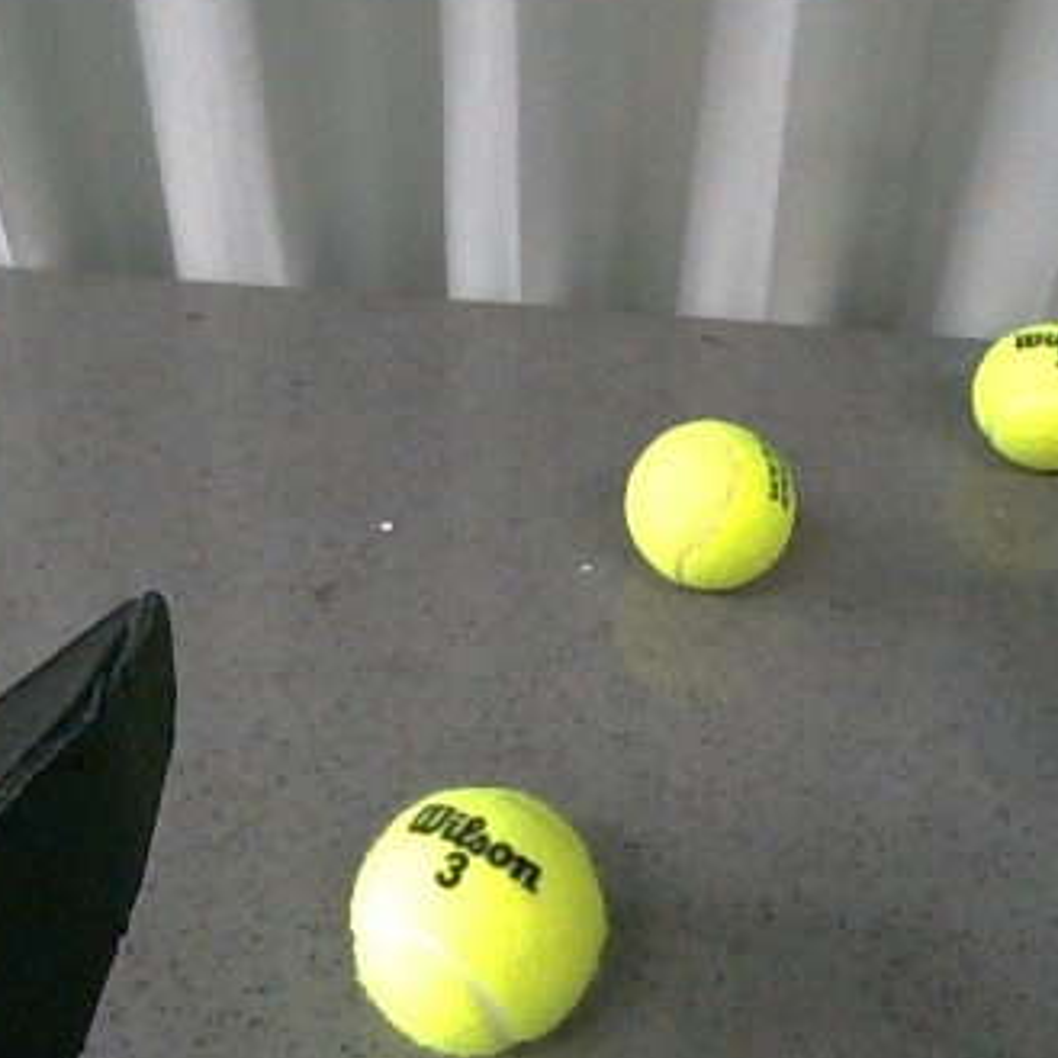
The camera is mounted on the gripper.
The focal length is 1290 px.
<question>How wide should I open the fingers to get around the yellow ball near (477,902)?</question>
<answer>6.6 centimeters wide.</answer>
